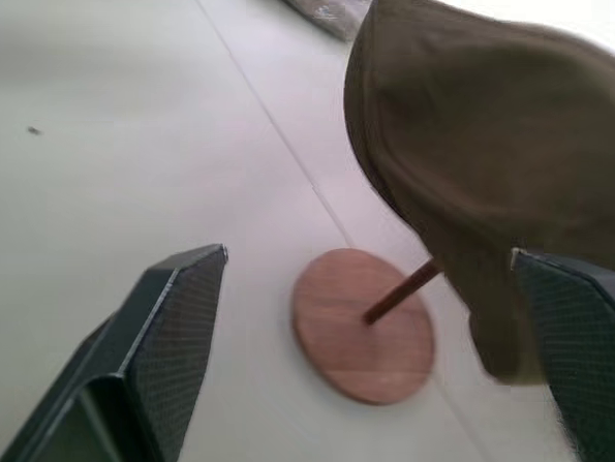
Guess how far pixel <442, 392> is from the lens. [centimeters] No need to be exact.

Approx. 35cm

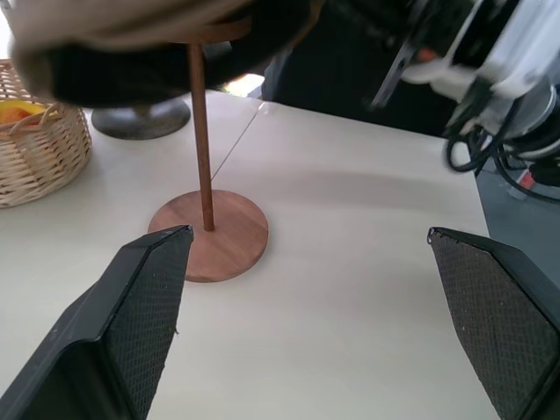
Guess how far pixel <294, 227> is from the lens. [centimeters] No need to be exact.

Approx. 42cm

